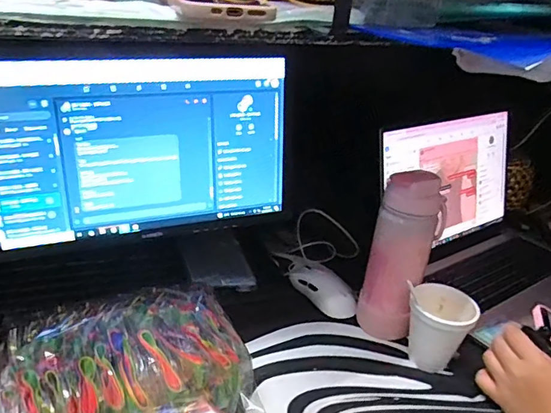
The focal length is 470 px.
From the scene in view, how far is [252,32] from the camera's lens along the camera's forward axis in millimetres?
397

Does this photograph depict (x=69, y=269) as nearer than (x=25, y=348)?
No

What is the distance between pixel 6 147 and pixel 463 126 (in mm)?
727

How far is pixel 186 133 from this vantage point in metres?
0.650

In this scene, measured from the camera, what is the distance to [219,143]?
0.678m

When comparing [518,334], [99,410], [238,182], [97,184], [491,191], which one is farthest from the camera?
[491,191]

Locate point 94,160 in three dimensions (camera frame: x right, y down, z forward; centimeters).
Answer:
(-23.8, -6.1, 60.6)

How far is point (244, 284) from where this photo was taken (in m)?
0.677

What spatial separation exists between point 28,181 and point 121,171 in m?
0.115

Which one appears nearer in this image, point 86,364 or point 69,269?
point 86,364

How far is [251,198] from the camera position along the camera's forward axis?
71.9cm

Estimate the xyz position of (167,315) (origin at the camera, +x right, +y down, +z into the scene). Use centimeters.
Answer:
(-12.5, 12.6, 53.4)

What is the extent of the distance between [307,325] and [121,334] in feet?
0.926

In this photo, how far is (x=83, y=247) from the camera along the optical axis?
67.0 cm

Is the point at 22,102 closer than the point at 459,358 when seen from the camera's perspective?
Yes

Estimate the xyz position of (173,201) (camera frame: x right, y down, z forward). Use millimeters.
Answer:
(-146, -7, 668)

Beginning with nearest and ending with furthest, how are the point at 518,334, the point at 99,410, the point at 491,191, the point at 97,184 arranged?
the point at 99,410, the point at 518,334, the point at 97,184, the point at 491,191

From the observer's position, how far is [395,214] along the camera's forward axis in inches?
23.16

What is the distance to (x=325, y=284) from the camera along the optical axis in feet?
2.289

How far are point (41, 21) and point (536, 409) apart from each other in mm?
590

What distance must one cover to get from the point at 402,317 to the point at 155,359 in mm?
331

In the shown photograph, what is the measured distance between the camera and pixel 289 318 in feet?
2.261
